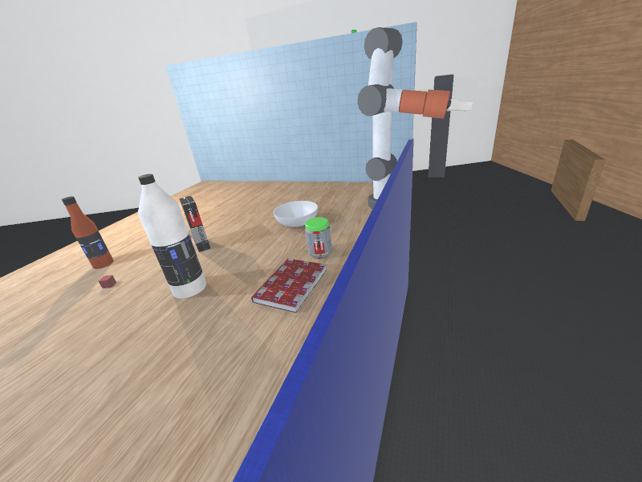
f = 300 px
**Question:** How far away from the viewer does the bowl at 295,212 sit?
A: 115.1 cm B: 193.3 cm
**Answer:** A

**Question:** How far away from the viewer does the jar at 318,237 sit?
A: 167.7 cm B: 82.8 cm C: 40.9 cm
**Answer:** B

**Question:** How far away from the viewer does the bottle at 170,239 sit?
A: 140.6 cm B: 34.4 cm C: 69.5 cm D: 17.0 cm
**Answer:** C

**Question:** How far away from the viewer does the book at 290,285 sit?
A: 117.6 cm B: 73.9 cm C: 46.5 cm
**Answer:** B

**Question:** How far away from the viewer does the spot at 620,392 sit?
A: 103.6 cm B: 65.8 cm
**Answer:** A

